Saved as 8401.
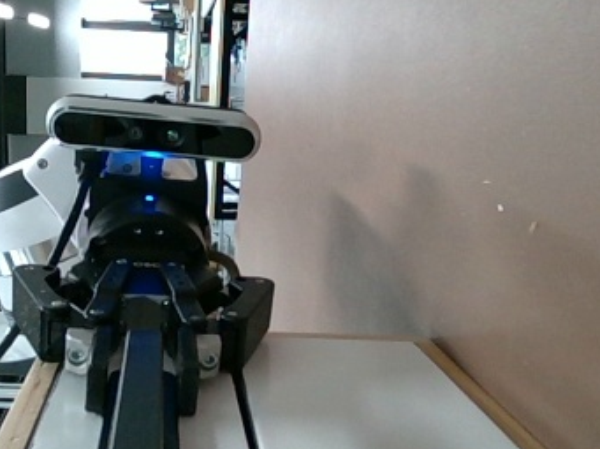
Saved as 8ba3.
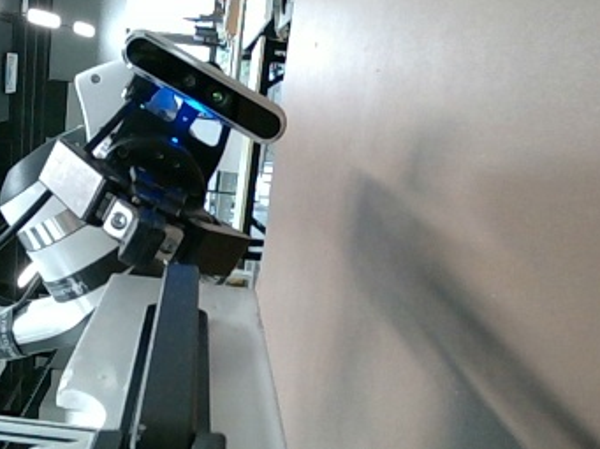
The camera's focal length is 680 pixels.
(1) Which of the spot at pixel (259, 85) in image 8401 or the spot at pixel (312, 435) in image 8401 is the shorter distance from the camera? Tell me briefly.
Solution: The spot at pixel (312, 435) in image 8401, it seems.
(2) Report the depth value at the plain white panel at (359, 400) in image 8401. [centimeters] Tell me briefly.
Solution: 30.3 cm, roughly.
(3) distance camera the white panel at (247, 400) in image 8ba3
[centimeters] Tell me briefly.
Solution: 20.0 cm.
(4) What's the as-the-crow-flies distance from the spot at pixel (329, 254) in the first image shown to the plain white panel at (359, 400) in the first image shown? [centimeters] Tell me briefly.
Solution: Just about 33.3 cm.
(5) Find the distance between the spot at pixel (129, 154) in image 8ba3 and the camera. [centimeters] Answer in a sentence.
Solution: The spot at pixel (129, 154) in image 8ba3 sits about 39.4 cm away.
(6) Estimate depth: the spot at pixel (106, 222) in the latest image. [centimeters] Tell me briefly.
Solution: Roughly 37.1 cm.
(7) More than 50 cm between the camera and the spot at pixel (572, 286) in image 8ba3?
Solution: no
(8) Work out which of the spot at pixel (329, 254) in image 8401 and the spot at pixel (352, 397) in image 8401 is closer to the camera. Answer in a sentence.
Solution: The nearer one is the spot at pixel (352, 397) in image 8401.
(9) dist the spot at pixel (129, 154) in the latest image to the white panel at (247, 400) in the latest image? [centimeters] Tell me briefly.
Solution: About 23.2 cm apart.
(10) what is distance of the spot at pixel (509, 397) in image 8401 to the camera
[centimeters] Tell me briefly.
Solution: About 31.1 cm.
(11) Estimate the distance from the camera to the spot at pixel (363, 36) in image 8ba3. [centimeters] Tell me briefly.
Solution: About 71.3 cm.
